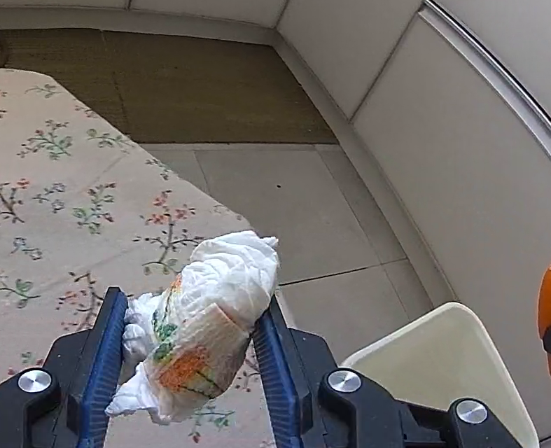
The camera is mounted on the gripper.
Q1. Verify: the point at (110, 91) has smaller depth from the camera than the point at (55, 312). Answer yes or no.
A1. no

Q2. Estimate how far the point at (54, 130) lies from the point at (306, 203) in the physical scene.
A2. approx. 55 cm

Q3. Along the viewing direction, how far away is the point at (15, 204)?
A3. approx. 28 cm

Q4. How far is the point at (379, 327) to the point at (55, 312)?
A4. approx. 58 cm

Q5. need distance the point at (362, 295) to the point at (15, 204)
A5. approx. 60 cm

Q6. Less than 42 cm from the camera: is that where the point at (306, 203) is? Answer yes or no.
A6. no

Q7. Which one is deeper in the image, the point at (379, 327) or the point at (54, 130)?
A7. the point at (379, 327)

